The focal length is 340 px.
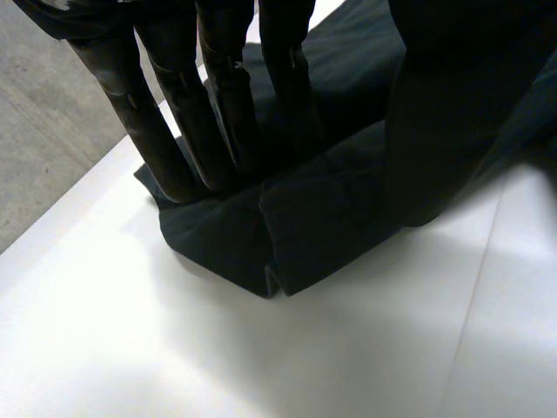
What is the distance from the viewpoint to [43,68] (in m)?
0.470

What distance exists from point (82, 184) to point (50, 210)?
55 mm

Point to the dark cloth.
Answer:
(331, 219)

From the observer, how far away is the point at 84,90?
508 mm

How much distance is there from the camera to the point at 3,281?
343mm

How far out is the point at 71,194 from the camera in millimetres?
457

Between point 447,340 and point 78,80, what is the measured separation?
1.870 ft

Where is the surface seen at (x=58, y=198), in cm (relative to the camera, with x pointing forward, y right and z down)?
(49.2, -32.0, -2.0)

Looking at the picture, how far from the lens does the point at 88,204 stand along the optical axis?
0.382 meters

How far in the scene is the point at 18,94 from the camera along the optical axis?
1.485 ft

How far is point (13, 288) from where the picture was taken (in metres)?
0.312

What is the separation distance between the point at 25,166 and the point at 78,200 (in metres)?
0.121

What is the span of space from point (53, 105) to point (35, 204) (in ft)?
0.466

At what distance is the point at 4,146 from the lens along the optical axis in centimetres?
44.6

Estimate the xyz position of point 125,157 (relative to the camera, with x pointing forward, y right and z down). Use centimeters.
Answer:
(45.6, -20.6, -7.4)
